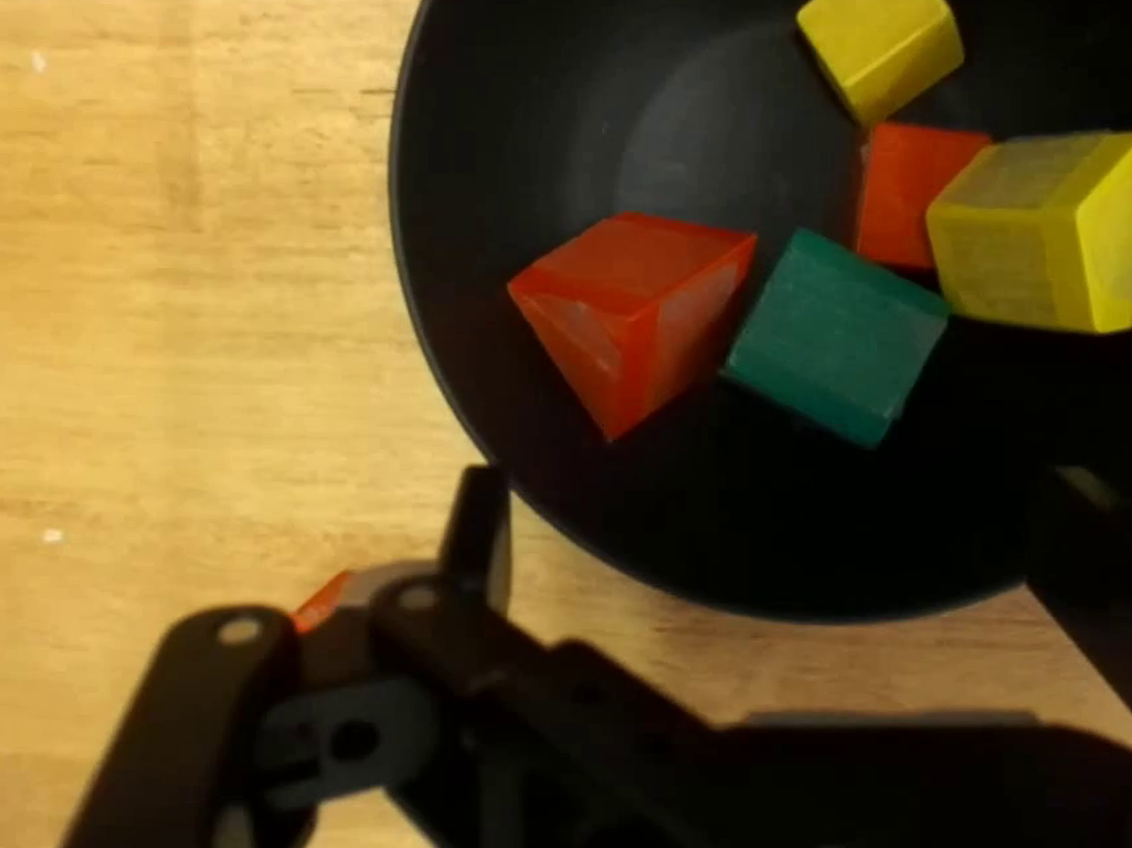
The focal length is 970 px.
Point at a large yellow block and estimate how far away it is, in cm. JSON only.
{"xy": [1065, 234], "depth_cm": 18.3}
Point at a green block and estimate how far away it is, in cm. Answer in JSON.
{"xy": [839, 338], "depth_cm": 22.1}
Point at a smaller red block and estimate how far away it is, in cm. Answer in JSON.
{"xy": [916, 193], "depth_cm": 22.7}
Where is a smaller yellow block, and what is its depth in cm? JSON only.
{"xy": [879, 31], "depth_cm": 21.7}
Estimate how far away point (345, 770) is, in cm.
11.3
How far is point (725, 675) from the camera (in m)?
0.267
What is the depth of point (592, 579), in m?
0.266
